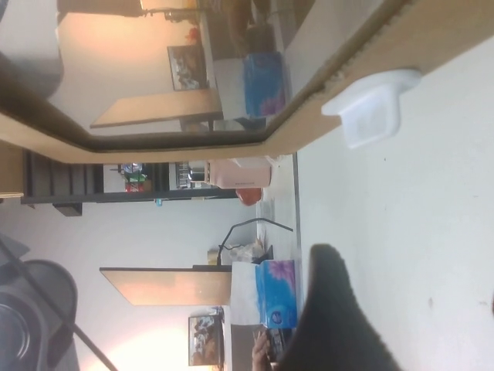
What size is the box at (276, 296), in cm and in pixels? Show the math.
Real size ≈ 13.1 cm
Edge pixels: (274, 261), (278, 329)
Size in the image = √((278 − 274)² + (329 − 261)²) = 68 px
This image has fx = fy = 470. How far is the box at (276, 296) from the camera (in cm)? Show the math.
Distance from the camera = focal length × real size ÷ size in the image = 470 × 13.1 ÷ 68 = 90.5 cm
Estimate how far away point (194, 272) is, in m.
1.039
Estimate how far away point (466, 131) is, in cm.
34.1
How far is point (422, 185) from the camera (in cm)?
40.8
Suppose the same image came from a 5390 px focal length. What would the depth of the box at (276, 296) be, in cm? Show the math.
Distance from the camera = focal length × real size ÷ size in the image = 5390 × 13.1 ÷ 68 = 1038.4 cm
